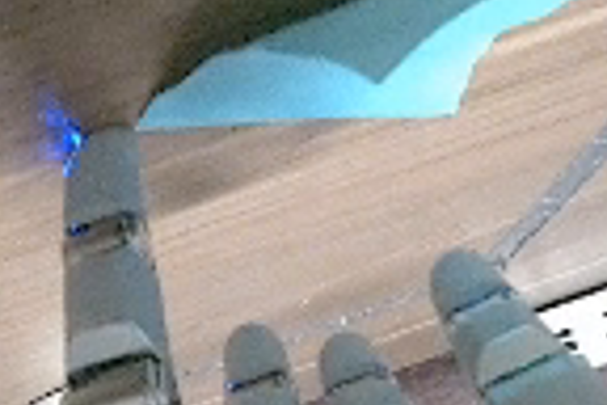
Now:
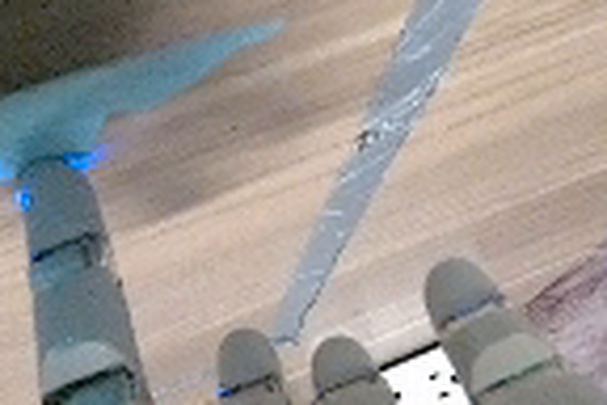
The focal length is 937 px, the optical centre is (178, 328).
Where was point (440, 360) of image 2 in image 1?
out of view
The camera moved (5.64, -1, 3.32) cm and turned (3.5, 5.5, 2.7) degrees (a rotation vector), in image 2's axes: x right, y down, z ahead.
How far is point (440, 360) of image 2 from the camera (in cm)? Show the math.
In image 1: out of view, so can't triangulate
Depth by eye ≈ 62.3 cm
